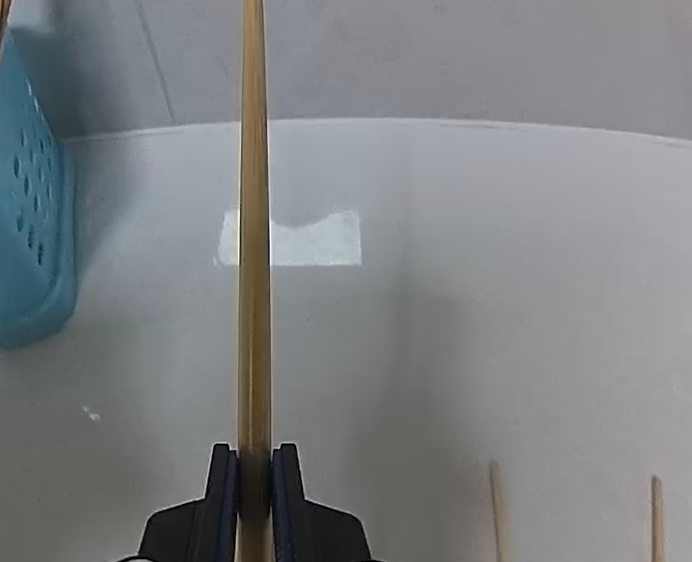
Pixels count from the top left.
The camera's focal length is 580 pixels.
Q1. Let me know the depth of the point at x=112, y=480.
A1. Close to 251 millimetres.

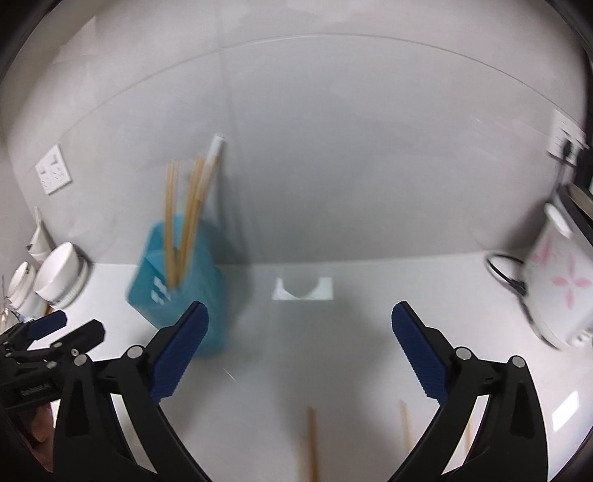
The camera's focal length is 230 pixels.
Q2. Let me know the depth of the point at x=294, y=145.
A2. Close to 252 millimetres.

